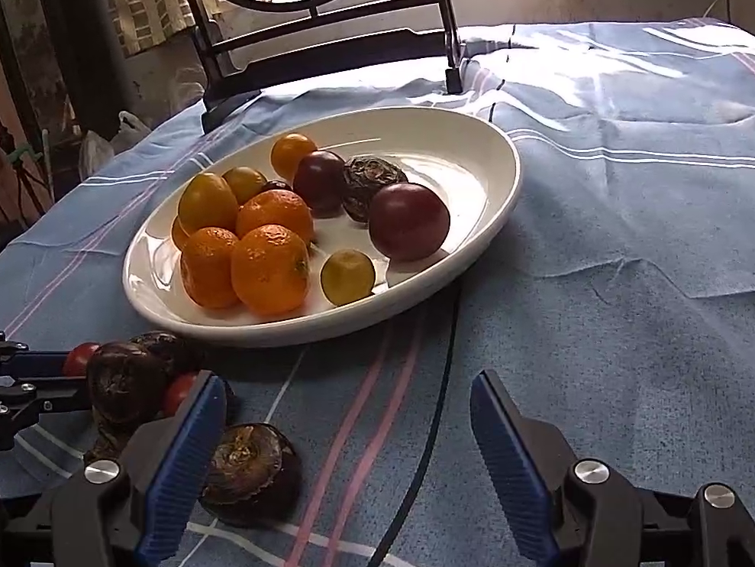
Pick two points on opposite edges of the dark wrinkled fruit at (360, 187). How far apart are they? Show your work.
Real size ≈ 4.0 cm
Endpoints: (343, 206), (387, 161)
Size in pixels = √((387 − 343)² + (206 − 161)²) = 63 px
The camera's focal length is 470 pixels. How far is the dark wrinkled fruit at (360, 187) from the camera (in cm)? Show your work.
Distance = focal length × real size / size in pixels = 470 × 4.0 / 63 = 29.8 cm
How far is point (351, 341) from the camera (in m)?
0.220
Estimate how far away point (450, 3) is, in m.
0.495
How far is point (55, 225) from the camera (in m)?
0.471
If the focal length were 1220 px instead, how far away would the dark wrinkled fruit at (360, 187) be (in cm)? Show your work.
Distance = focal length × real size / size in pixels = 1220 × 4.0 / 63 = 77.5 cm
